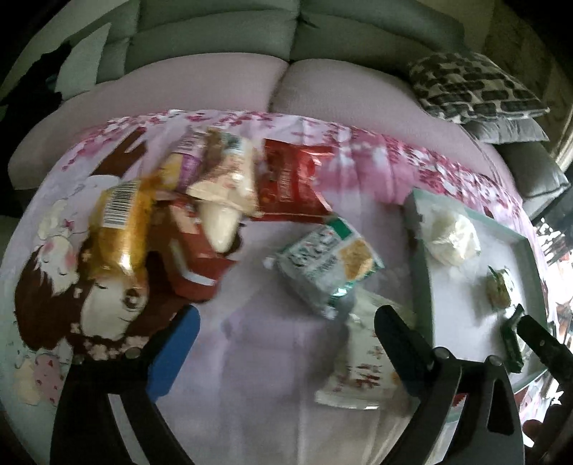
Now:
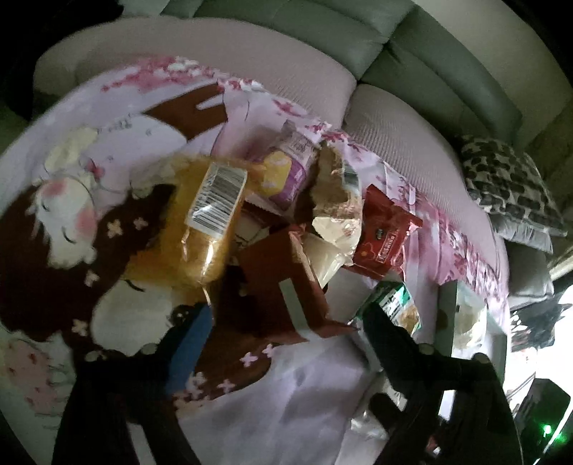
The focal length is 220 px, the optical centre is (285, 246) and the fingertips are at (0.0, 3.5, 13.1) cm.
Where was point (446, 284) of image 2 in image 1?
[407, 201]
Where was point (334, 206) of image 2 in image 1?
[211, 171]
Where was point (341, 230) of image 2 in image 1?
[222, 187]
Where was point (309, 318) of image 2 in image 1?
[187, 263]
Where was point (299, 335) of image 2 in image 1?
[188, 280]
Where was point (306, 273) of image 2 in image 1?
[179, 228]
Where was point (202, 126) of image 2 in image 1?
[129, 163]
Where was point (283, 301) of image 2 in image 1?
[173, 258]
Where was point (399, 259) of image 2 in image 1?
[309, 191]
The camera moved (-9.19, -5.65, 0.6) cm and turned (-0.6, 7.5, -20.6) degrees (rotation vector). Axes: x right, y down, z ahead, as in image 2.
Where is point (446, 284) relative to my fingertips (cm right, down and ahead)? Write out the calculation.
Match in image 1: (407, 201)
Lens distortion: too large to triangulate
Estimated depth ≈ 22.5 cm
Right of the camera ≈ 20.8 cm
Down from the camera ≈ 5.0 cm
From the fingertips = (right, down, depth) - fingertips = (20.8, 5.0, 22.5) - (0.0, 3.5, 13.1) = (20.8, 1.5, 9.4) cm
Would closing now pinch that exact spot? no
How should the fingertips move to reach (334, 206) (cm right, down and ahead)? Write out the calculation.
Match in image 1: (211, 171)
Lens distortion: small
Without the rotation = (211, 171) rotated by (0.6, -7.5, 20.6) degrees = (212, 137)
Parallax in x = 212 - 334 = -122 px
Pixels from centre = 212 - 285 = -73 px
Depth = (focal length * move right - pixels from centre * move ahead) / parallax = (220 * (-9.19) - (-73) * 0.6) / (-122) = (-2021.8 - (-43.8)) / (-122) = -1978 / (-122) = 16.2 cm
Right of the camera = (x - centre x) * depth / focal length = (334 - 285) * 16.2 / 220 = 3.6 cm
Down from the camera = (y - centre y) * depth / focal length = (206 - 246) * 16.2 / 220 = -2.9 cm
From the fingertips = (right, down, depth) - fingertips = (3.6, -2.9, 16.2) - (0.0, 3.5, 13.1) = (3.6, -6.4, 3.1) cm
Would closing now pinch that exact spot? no
